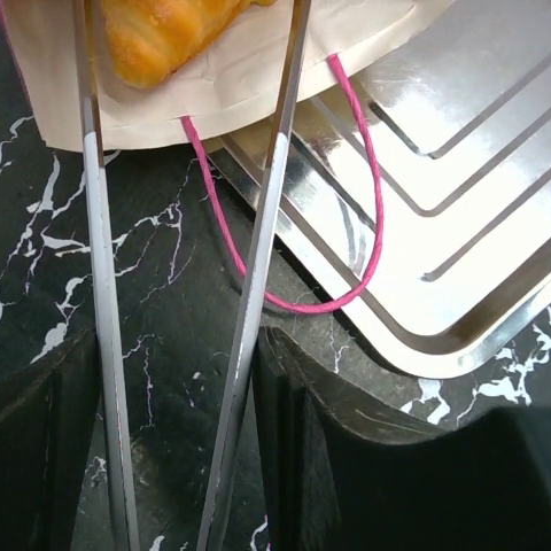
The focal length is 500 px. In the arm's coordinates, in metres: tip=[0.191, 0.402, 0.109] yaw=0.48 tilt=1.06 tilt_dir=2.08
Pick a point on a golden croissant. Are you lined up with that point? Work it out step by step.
Golden croissant: pixel (162, 31)
Spot straight below the gripper: (194, 350)
Error right in the picture ≈ -0.007 m
Error up in the picture ≈ 0.120 m
Picture right, in the arm's axes = (cos(yaw), sin(yaw)) = (cos(0.48), sin(0.48)) = (0.887, 0.462)
Picture up, in the arm's axes = (-sin(yaw), cos(yaw)) = (-0.462, 0.887)
Move = error right × picture right + error up × picture up = -0.007 × (0.887, 0.462) + 0.120 × (-0.462, 0.887) = (-0.062, 0.103) m
Target = tip + move = (0.191, 0.402) + (-0.062, 0.103) = (0.129, 0.505) m
Distance to move = √((-0.062)² + 0.103²) = 0.120 m
Lined up (within 0.02 m)? 0.120 ≥ 0.02, so no
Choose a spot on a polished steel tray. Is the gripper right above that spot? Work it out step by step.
Polished steel tray: pixel (530, 98)
Spot straight below the gripper: (194, 350)
Error right in the picture ≈ 0.175 m
Error up in the picture ≈ 0.128 m
Picture right, in the arm's axes = (cos(yaw), sin(yaw)) = (cos(0.48), sin(0.48)) = (0.887, 0.462)
Picture up, in the arm's axes = (-sin(yaw), cos(yaw)) = (-0.462, 0.887)
Move = error right × picture right + error up × picture up = 0.175 × (0.887, 0.462) + 0.128 × (-0.462, 0.887) = (0.096, 0.194) m
Target = tip + move = (0.191, 0.402) + (0.096, 0.194) = (0.287, 0.596) m
Distance to move = √(0.096² + 0.194²) = 0.216 m
Lined up (within 0.02 m)? 0.216 ≥ 0.02, so no
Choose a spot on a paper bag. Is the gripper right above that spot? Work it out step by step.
Paper bag: pixel (223, 88)
Spot straight below the gripper: (194, 350)
Error right in the picture ≈ 0.015 m
Error up in the picture ≈ 0.118 m
Picture right, in the arm's axes = (cos(yaw), sin(yaw)) = (cos(0.48), sin(0.48)) = (0.887, 0.462)
Picture up, in the arm's axes = (-sin(yaw), cos(yaw)) = (-0.462, 0.887)
Move = error right × picture right + error up × picture up = 0.015 × (0.887, 0.462) + 0.118 × (-0.462, 0.887) = (-0.041, 0.112) m
Target = tip + move = (0.191, 0.402) + (-0.041, 0.112) = (0.150, 0.514) m
Distance to move = √((-0.041)² + 0.112²) = 0.119 m
Lined up (within 0.02 m)? 0.119 ≥ 0.02, so no
